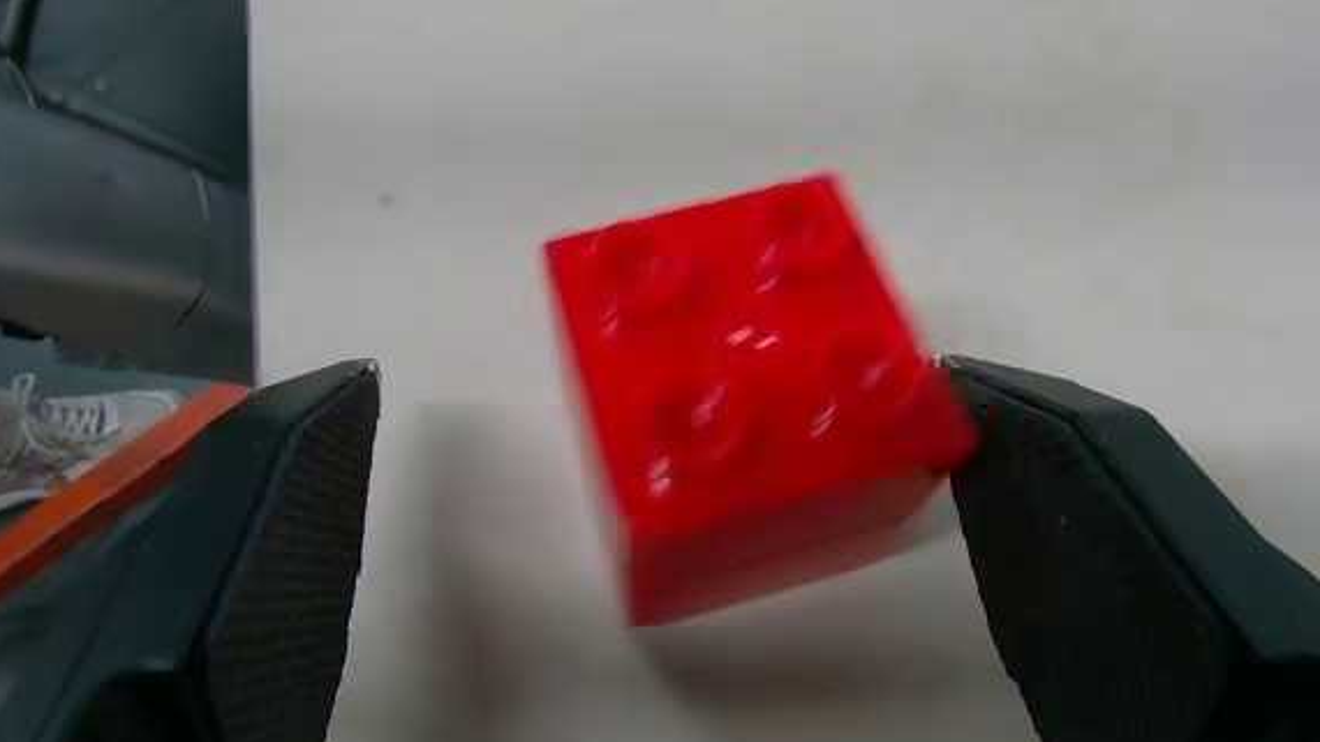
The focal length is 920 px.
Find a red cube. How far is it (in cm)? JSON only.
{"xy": [777, 421], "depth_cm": 8.0}
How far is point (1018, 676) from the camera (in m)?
0.082
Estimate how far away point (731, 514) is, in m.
0.079
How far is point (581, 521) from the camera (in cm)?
10.8
